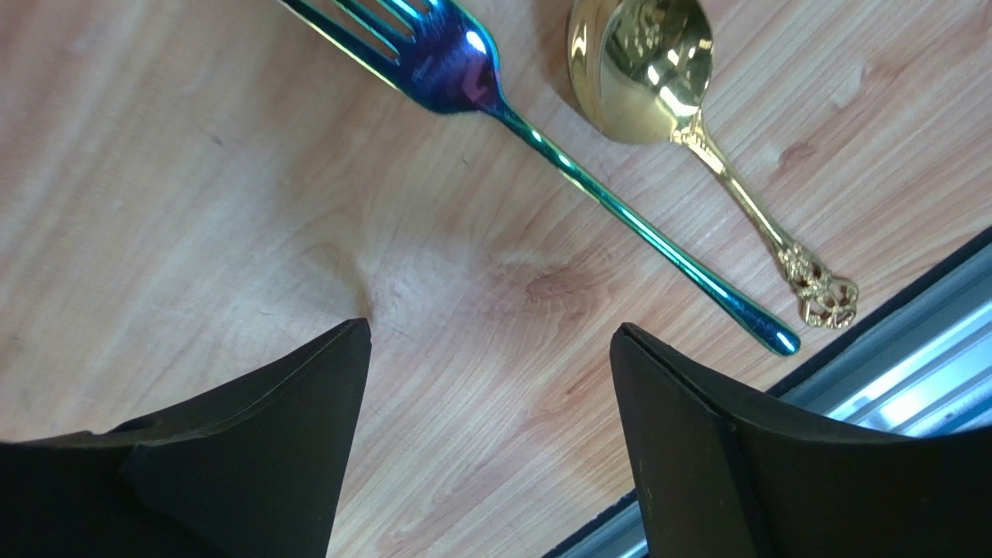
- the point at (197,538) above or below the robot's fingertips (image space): below
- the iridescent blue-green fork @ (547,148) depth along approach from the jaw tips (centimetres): 3.0
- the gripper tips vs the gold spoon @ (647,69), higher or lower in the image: lower
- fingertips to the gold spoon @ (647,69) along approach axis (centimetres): 2.9
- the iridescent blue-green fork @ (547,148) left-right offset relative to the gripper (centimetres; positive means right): 1.6
